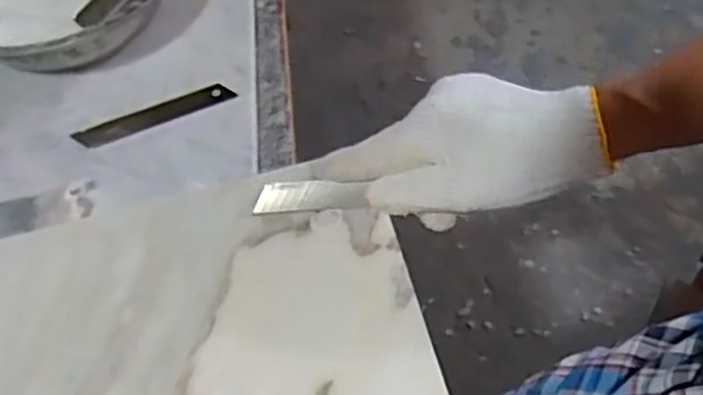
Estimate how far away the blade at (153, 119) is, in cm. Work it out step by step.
Edges: (77, 142), (229, 89)
Physical size ≈ 10.4 cm
Size in the image = sqrt((229 - 77)^2 + (142 - 89)^2) = 161 px
Focal length ≈ 700 px
Depth = focal length * physical size / size in the image = 700 * 10.4 / 161 = 45.2 cm
